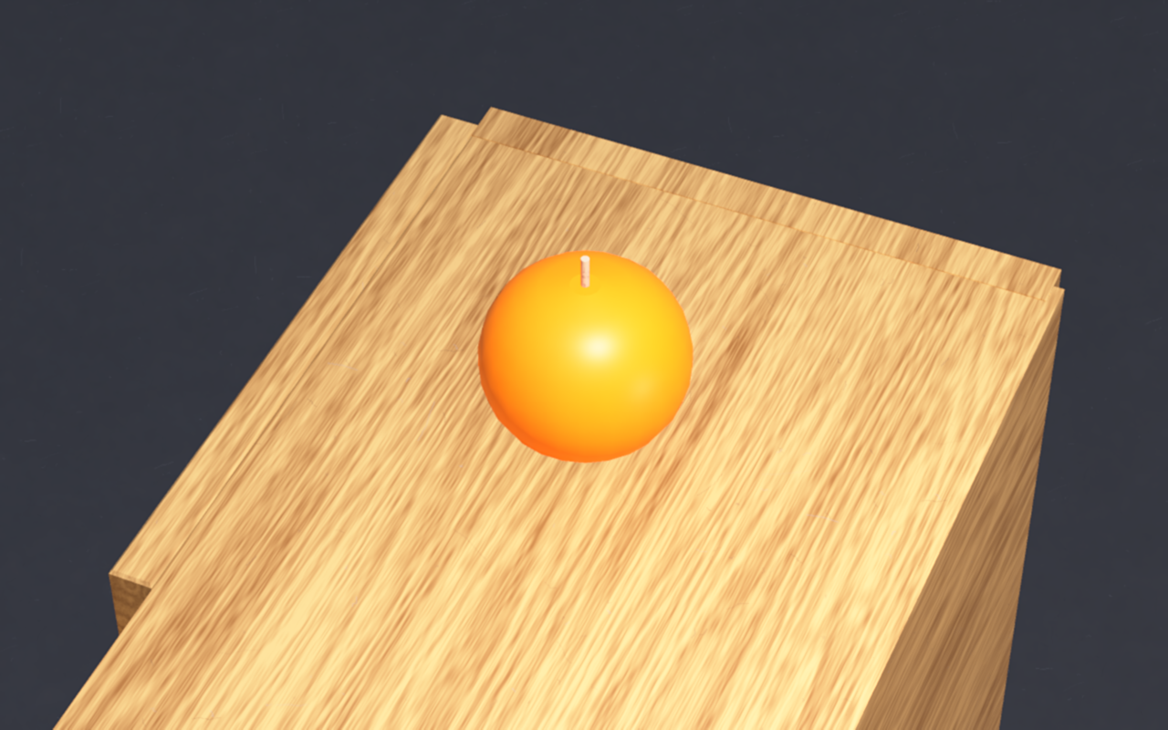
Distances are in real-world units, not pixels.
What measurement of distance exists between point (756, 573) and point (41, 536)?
5.509 feet

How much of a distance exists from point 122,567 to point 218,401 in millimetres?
1718

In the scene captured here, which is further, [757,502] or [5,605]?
[5,605]

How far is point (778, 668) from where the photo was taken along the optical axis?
0.863 meters

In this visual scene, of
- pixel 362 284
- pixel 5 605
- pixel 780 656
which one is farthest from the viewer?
pixel 5 605

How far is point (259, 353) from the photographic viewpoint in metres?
2.640

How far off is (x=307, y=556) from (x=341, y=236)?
1.864 meters

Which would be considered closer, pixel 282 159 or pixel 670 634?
pixel 670 634

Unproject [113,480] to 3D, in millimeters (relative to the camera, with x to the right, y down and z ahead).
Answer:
(-387, 95, 2535)

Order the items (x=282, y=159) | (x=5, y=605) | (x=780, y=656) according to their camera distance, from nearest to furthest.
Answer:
(x=780, y=656) → (x=5, y=605) → (x=282, y=159)

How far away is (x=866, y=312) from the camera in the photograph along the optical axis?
3.162 ft

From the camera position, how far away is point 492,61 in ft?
9.567

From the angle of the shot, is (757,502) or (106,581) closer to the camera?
(757,502)

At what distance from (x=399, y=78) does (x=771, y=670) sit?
6.824 feet

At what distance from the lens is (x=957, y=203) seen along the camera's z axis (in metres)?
2.773

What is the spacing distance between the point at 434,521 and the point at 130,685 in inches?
4.06

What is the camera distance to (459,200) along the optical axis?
1001 millimetres

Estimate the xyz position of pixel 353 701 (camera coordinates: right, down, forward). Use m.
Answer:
(-0.064, 0.093, 0.855)

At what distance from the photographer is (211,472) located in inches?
36.08

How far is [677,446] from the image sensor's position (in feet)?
3.029

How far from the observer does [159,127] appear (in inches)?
112.20

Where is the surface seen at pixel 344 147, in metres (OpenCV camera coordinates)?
(-0.220, -0.200, 2.829)
